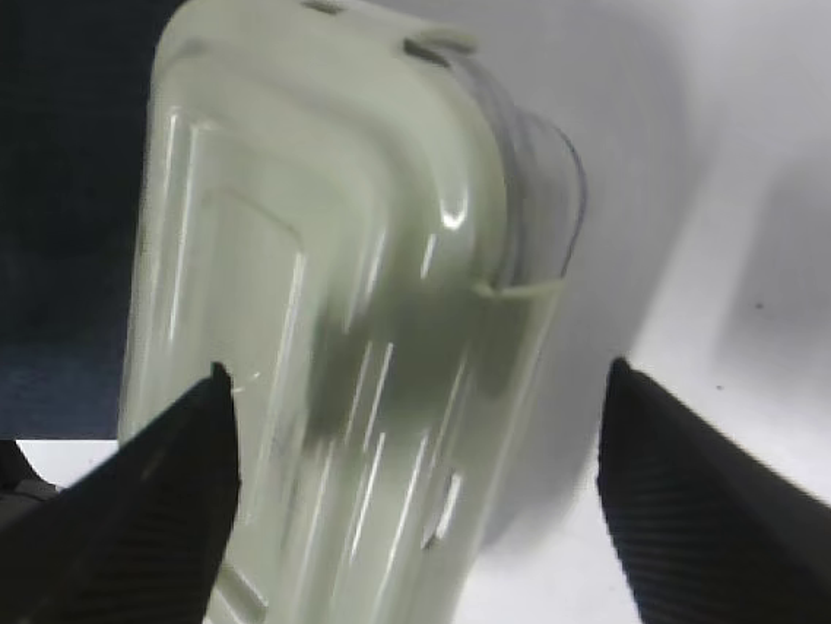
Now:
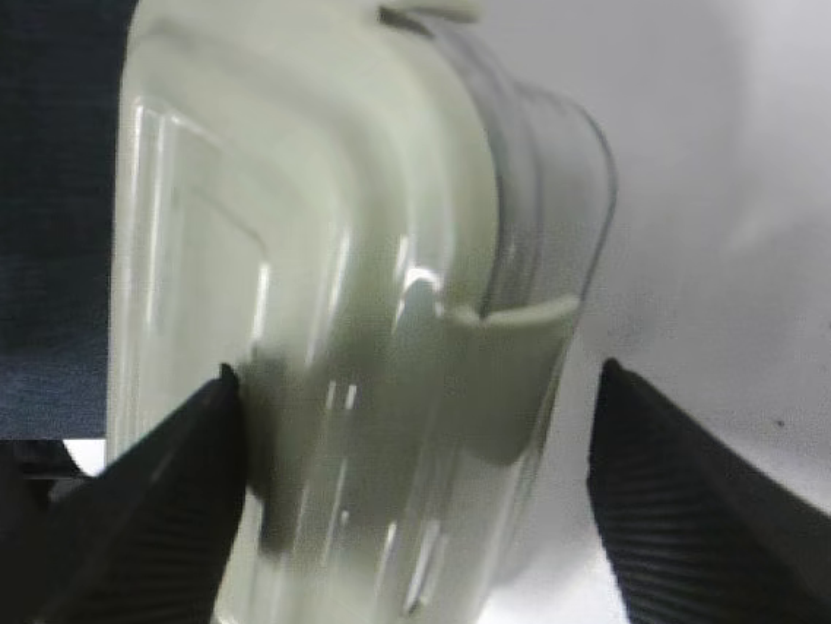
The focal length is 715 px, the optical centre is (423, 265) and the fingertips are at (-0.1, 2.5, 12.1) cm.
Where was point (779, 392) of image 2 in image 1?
[716, 360]
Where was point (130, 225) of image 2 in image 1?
[160, 223]
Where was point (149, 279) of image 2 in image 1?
[177, 273]
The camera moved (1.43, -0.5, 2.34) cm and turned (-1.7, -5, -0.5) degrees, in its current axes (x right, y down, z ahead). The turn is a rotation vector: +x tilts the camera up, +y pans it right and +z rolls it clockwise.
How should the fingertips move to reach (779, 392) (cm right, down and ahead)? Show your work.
In image 1: (716, 360)
Lens distortion: small
With the camera's turn undone = (716, 360) rotated by (1.7, 5, 0.5) degrees = (790, 345)
Parallax in y = 345 - 392 = -47 px
Pixels from centre = 345 - 265 = 80 px
Depth = (focal length * move down - pixels from centre * move ahead) / parallax = (715 * (-0.5) - 80 * 2.34) / (-47) = (-357.5 - 187.2) / (-47) = -544.7 / (-47) = 11.6 cm
Right of the camera = (x - centre x) * depth / focal length = (779 - 423) * 11.6 / 715 = 5.8 cm
Down from the camera = (y - centre y) * depth / focal length = (392 - 265) * 11.6 / 715 = 2.1 cm
From the fingertips = (right, down, depth) - fingertips = (5.8, 2.1, 11.6) - (-0.1, 2.5, 12.1) = (5.9, -0.4, -0.5) cm
Would closing now pinch that exact spot? no
